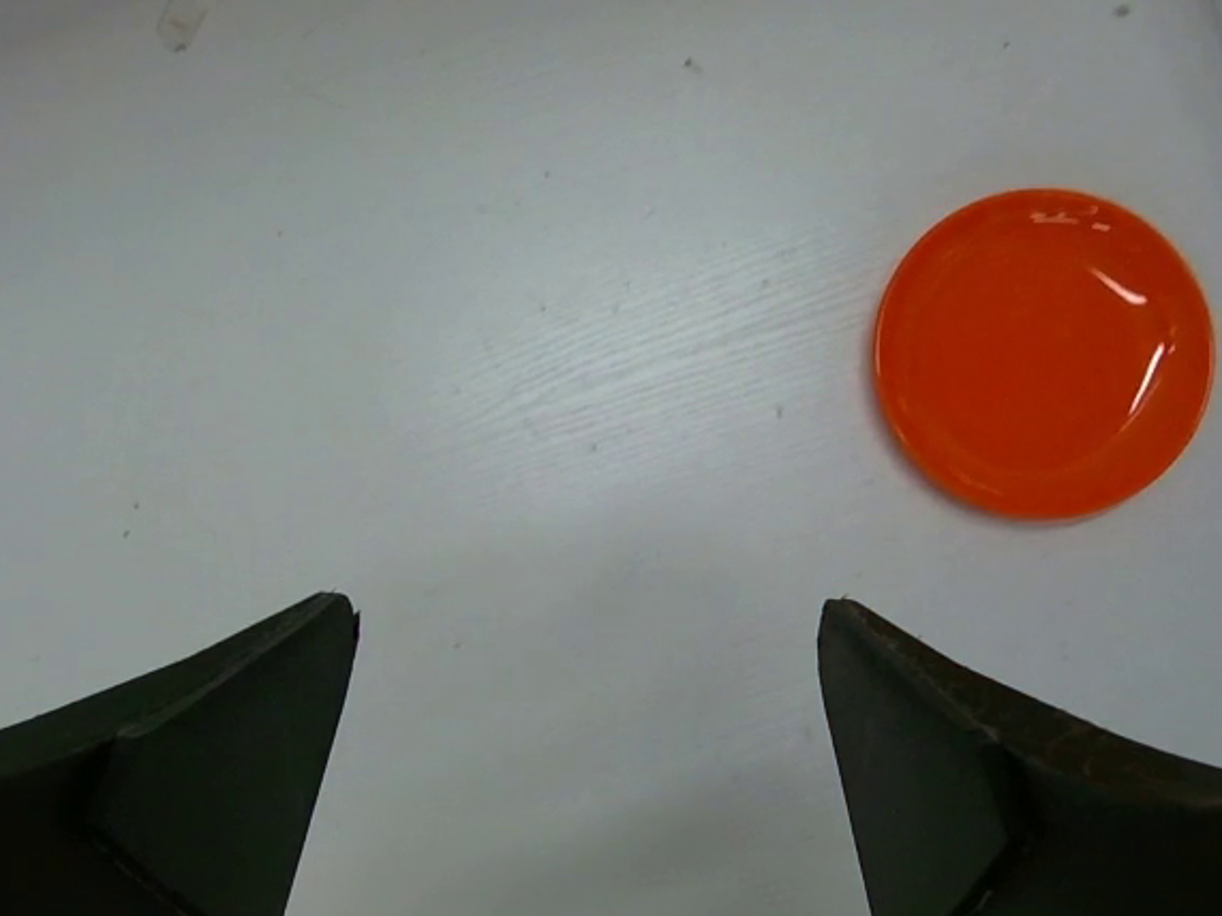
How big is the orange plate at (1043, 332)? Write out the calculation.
Actual size: about 15.0 cm
Edges: (876, 353), (1212, 353)
Size in pixels = 1212 - 876 = 336 px
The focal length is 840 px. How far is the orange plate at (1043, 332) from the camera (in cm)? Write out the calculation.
Distance = focal length * actual size / size in pixels = 840 * 15.0 / 336 = 37.5 cm
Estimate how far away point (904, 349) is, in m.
0.389
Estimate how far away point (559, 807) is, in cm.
40.2
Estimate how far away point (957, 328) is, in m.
0.391
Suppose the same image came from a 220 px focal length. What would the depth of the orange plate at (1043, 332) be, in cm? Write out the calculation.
Distance = focal length * actual size / size in pixels = 220 * 15.0 / 336 = 9.8 cm
